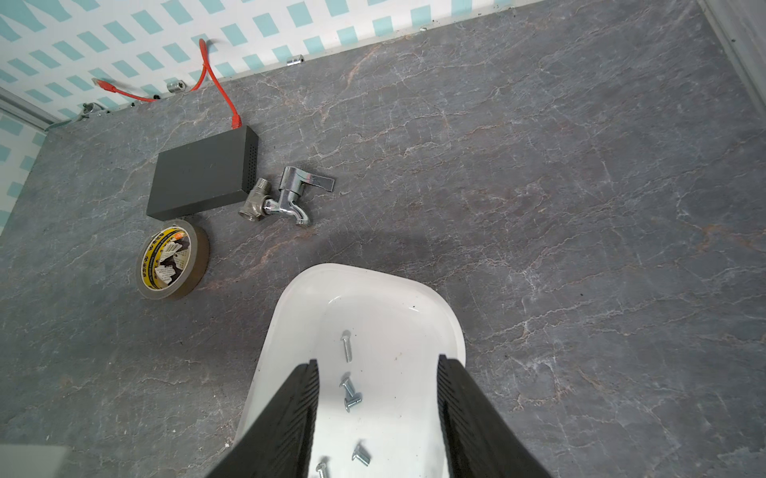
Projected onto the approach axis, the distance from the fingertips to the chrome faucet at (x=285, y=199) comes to 0.250 metres.
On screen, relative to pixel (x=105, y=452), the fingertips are higher.
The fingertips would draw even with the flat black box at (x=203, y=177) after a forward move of 0.306 metres.
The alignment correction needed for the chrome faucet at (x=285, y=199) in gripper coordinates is 0.116 metres to the left and 0.028 metres down.
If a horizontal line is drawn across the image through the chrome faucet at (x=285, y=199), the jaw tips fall below it.
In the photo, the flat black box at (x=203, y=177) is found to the left of the gripper.
